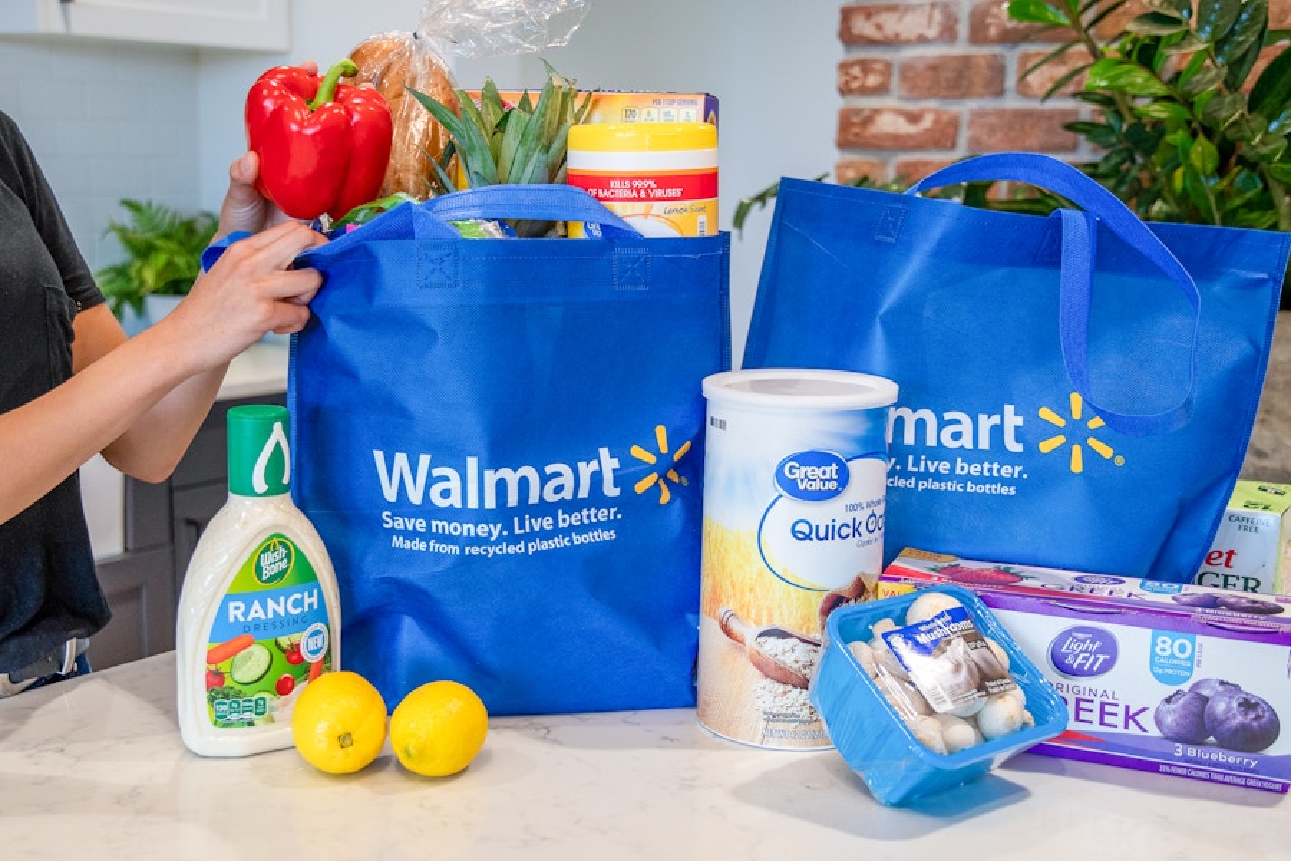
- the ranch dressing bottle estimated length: 0.2 meters
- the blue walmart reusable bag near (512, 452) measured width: 0.4 meters
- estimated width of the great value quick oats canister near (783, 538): 0.1 meters
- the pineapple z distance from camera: 1.4 meters
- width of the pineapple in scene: 0.1 meters
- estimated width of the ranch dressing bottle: 0.1 meters
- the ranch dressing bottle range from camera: 1.3 meters
